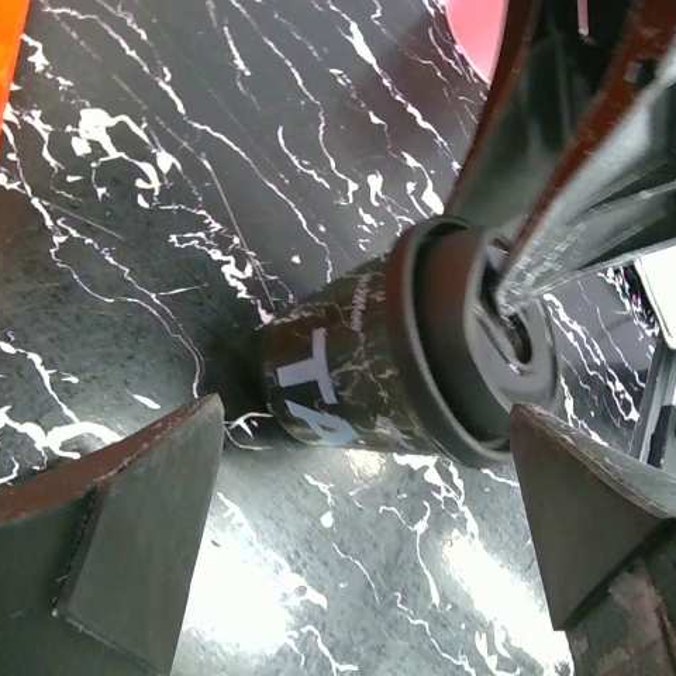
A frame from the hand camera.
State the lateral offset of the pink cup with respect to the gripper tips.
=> 75 mm to the right
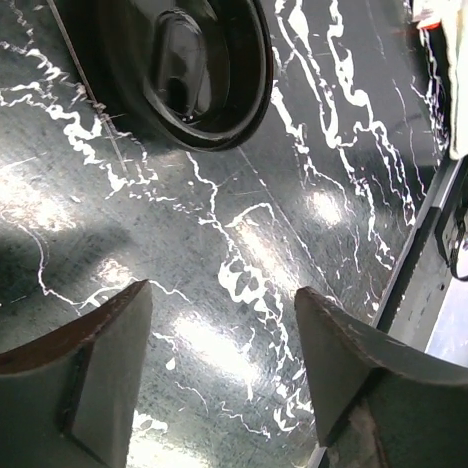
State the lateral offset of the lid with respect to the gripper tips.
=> 17 mm to the left
